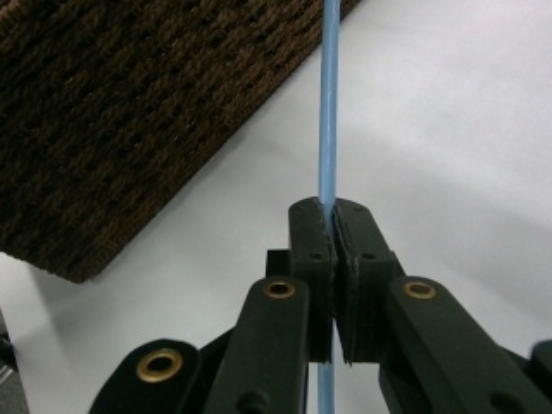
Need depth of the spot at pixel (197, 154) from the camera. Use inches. That's 9.1 inches.
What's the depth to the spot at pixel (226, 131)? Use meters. Somewhere near 0.238 meters.
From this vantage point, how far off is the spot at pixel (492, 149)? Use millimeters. Approximately 163 millimeters.
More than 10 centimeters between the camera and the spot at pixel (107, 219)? yep
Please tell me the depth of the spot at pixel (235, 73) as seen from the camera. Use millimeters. Close to 223 millimeters.
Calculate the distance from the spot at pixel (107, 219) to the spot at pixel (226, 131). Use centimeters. About 8.8 centimeters.
